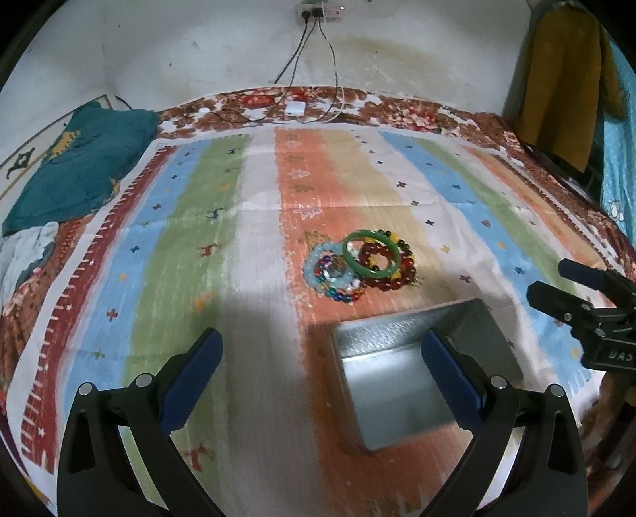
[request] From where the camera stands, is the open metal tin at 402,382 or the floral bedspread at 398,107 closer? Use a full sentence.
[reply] Looking at the open metal tin at 402,382 and the floral bedspread at 398,107, what sits nearer the lens is the open metal tin.
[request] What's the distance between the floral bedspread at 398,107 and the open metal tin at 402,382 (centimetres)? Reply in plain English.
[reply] Straight-line distance, the floral bedspread at 398,107 to the open metal tin at 402,382: 99.3 centimetres.
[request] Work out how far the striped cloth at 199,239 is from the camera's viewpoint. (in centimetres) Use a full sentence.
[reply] As far as I can tell, the striped cloth at 199,239 is 30.9 centimetres from the camera.
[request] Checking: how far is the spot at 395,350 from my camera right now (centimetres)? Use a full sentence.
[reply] The distance between the camera and the spot at 395,350 comes out to 21.6 centimetres.
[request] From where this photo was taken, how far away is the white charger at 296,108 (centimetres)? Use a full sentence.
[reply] In this image, the depth of the white charger at 296,108 is roughly 75.3 centimetres.
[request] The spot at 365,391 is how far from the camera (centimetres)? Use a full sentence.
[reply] The z-distance from the camera to the spot at 365,391 is 18.8 centimetres.
